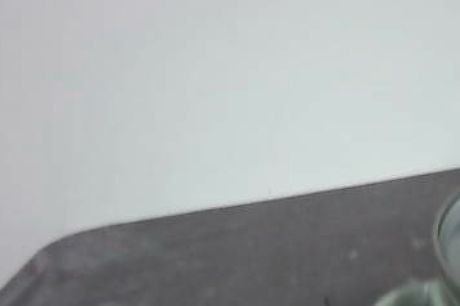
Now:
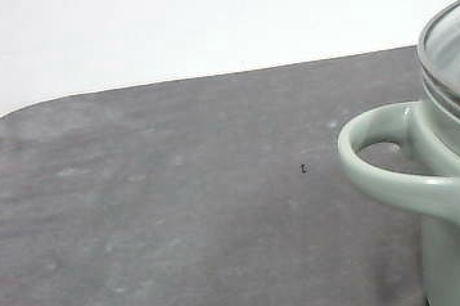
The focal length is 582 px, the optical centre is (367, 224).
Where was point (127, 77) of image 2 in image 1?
[163, 207]
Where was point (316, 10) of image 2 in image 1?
[337, 146]
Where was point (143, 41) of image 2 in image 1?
[179, 175]
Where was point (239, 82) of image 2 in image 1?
[266, 211]
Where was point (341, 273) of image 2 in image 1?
out of view
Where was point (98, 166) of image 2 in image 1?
[136, 299]
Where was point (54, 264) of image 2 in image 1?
out of view
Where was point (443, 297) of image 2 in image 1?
out of view
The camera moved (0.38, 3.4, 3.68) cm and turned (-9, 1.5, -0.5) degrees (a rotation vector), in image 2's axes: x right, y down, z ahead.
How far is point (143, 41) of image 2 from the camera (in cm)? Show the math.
Same point in image 1: (179, 175)
Lens distortion: small
Without the rotation = (179, 175) rotated by (9, -1.5, 0.5) degrees = (158, 78)
Parallax in y = 78 - 41 = 37 px
Pixels from centre = 78 - 224 = -146 px
Depth = (focal length * move down - pixels from centre * move ahead) / parallax = (582 * 3.4 - (-146) * 3.68) / 37 = (1978.8 - (-537.28)) / 37 = 2516.08 / 37 = 68.0 cm
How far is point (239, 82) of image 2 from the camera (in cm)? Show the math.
Same point in image 1: (266, 211)
Lens distortion: small
Without the rotation = (266, 211) rotated by (9, -1.5, 0.5) degrees = (249, 117)
Parallax in y = 117 - 82 = 35 px
Pixels from centre = 117 - 224 = -107 px
Depth = (focal length * move down - pixels from centre * move ahead) / parallax = (582 * 3.4 - (-107) * 3.68) / 35 = (1978.8 - (-393.76)) / 35 = 2372.56 / 35 = 67.8 cm
